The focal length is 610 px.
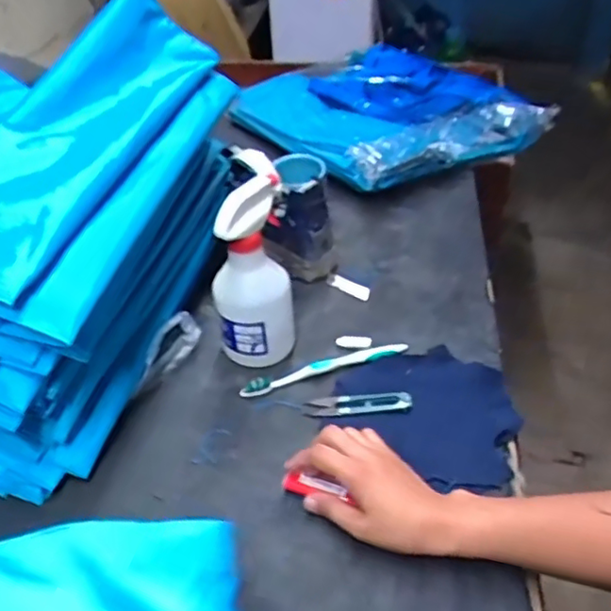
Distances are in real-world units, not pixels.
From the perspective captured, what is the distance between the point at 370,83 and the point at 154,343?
2.251 ft

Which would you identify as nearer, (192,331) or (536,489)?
(192,331)

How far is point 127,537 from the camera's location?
409mm

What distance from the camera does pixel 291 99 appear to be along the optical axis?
3.396 feet

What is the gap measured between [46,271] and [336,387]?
0.986 feet

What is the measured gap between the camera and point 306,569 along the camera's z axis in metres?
0.473

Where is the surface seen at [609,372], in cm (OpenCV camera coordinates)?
(84.6, 18.8, 169.8)

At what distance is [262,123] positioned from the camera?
1037 millimetres

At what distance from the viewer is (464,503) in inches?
18.42

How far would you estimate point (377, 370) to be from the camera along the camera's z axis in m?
0.635

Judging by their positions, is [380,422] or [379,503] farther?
[380,422]

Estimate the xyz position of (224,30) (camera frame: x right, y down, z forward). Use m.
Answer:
(-0.244, -0.833, 1.849)

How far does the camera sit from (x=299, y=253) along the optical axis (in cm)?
74.1

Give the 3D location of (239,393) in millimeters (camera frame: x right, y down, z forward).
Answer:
(-68, 90, 625)

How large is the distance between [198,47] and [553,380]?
1.381m

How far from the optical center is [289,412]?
602 mm

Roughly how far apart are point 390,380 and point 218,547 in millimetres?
272

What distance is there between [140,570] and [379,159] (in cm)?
62.2

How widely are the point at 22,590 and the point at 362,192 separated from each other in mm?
645

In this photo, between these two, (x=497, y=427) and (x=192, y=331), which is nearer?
(x=497, y=427)

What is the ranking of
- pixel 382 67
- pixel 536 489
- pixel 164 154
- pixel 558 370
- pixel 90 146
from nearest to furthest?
pixel 90 146 < pixel 164 154 < pixel 382 67 < pixel 536 489 < pixel 558 370

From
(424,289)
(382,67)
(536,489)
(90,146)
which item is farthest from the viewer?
(536,489)

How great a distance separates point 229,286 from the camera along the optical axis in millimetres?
601
